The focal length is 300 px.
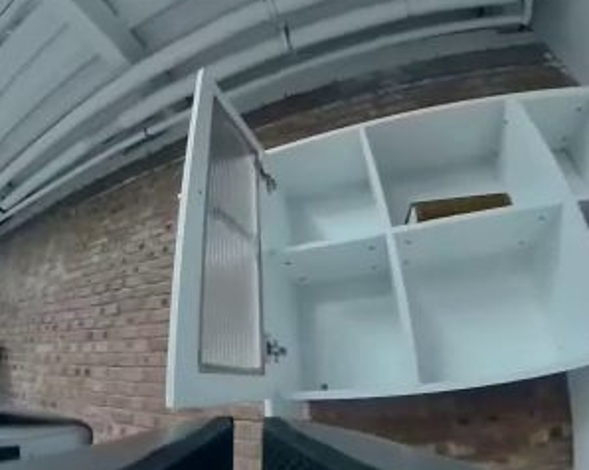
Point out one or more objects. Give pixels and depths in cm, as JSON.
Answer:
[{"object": "door", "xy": [214, 257], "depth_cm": 46.3}]

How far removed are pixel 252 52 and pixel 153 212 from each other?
85.1 centimetres

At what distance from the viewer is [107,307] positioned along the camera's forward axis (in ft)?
3.910

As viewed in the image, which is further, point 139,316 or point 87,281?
point 87,281

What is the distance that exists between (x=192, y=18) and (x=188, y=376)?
65.24 inches

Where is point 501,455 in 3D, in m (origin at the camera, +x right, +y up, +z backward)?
(0.558, -0.536, -0.582)

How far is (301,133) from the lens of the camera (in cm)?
126.7

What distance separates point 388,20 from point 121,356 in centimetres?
173.2

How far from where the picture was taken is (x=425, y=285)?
2.596 feet

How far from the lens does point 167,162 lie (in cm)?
150.0

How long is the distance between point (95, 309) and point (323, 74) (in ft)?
5.090

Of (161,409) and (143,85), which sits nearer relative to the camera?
(161,409)

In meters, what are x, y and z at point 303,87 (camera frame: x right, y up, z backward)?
(0.054, 0.704, -1.396)

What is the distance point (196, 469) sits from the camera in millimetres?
74

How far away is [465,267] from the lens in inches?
30.61

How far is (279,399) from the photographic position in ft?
1.865

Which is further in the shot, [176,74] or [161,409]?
[176,74]

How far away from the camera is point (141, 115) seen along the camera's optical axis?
1330 mm
